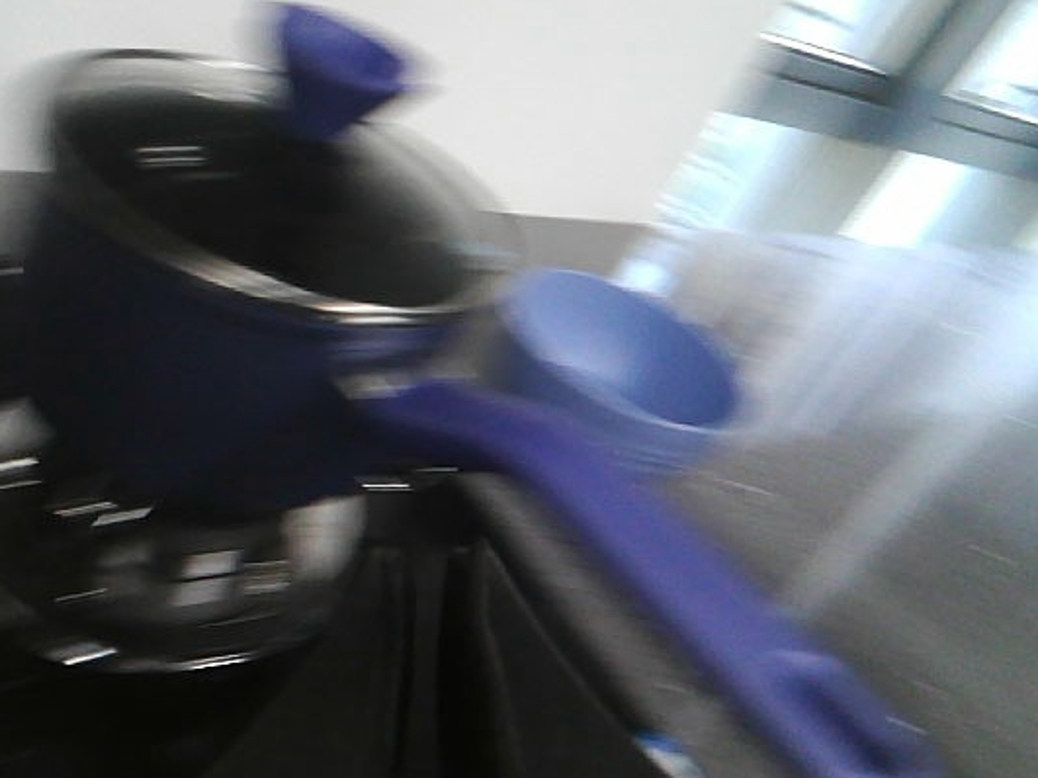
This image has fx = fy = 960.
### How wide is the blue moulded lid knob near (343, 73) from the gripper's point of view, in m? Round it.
0.04 meters

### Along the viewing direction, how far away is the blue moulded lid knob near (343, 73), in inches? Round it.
12 inches

